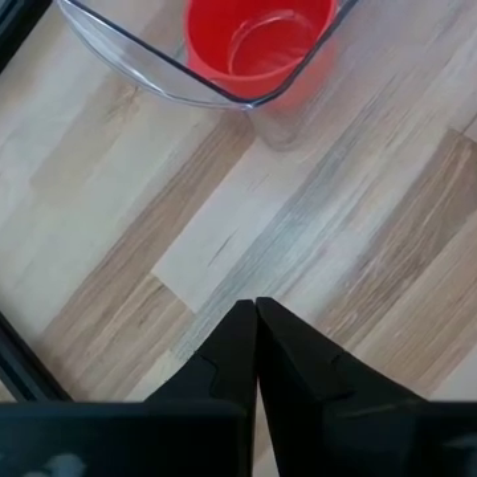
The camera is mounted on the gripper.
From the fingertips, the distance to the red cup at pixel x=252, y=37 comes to 24.2 cm.
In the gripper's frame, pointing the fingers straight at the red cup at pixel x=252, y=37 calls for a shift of 1.5 cm to the right and 8.7 cm up.
